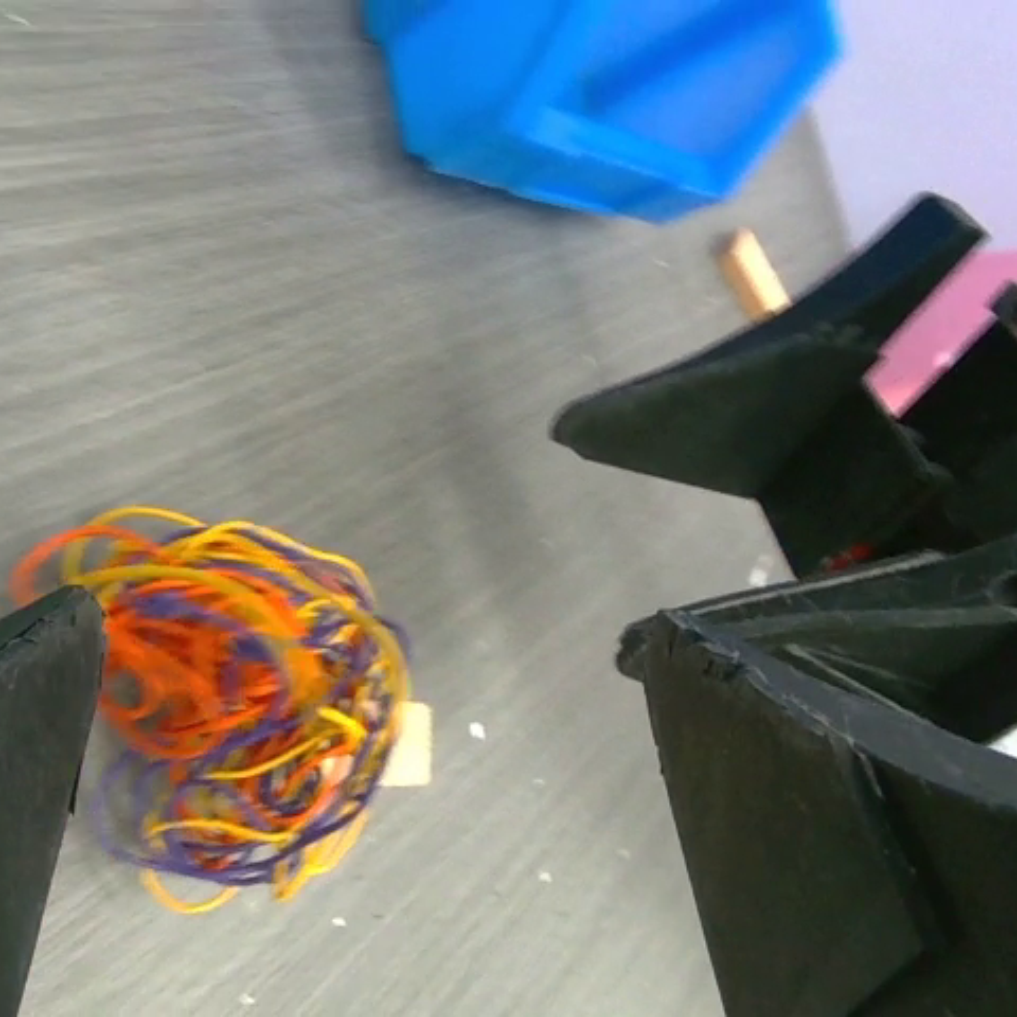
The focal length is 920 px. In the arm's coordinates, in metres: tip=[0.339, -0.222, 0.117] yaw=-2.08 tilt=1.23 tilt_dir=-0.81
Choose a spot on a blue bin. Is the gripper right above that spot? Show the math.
Blue bin: at (649, 68)
Where the gripper would land: (159, 656)
Error right in the picture ≈ 0.212 m
Error up in the picture ≈ 0.267 m
Picture right, in the arm's axes = (cos(yaw), sin(yaw)) = (cos(-2.08), sin(-2.08)) = (-0.487, -0.873)
Picture up, in the arm's axes = (-sin(yaw), cos(yaw)) = (0.873, -0.487)
Move = error right × picture right + error up × picture up = 0.212 × (-0.487, -0.873) + 0.267 × (0.873, -0.487) = (0.130, -0.315) m
Goal = tip + move = (0.339, -0.222) + (0.130, -0.315) = (0.469, -0.537) m
Distance to move = √(0.130² + (-0.315)²) = 0.341 m
Lined up (within 0.02 m)? 0.341 ≥ 0.02, so no
